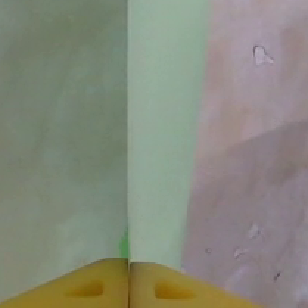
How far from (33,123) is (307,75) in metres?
0.142

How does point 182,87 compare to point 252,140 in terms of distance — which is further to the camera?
point 252,140

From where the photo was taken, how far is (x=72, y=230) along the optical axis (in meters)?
0.150

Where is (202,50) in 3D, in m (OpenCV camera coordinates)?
(0.014, -0.031, 0.172)

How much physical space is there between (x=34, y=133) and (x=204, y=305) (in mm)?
65

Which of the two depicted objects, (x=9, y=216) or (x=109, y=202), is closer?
(x=9, y=216)

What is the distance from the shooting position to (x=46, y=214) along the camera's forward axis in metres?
0.141

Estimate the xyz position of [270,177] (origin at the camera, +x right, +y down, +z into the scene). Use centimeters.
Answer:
(4.6, 0.9, 23.6)

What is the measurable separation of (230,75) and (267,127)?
0.039 metres

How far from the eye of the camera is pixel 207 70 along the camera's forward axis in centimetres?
17.7

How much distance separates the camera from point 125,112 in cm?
15.2

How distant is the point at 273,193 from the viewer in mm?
241

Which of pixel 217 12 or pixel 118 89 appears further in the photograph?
pixel 217 12

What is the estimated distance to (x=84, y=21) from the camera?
5.16 inches

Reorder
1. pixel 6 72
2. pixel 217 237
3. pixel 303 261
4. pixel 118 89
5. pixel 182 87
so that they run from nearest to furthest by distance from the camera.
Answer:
pixel 6 72 → pixel 118 89 → pixel 182 87 → pixel 217 237 → pixel 303 261

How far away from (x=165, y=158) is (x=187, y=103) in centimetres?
1.8

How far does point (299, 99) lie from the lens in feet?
0.778

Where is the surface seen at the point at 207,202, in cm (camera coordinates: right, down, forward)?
(1.8, 1.6, 20.0)

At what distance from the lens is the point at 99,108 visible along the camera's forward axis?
0.472 feet

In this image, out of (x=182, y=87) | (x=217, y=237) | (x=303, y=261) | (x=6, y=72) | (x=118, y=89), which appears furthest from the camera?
(x=303, y=261)

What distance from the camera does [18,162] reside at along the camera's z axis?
0.422 feet

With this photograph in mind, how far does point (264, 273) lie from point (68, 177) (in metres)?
0.139

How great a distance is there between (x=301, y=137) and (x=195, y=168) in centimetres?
7.8
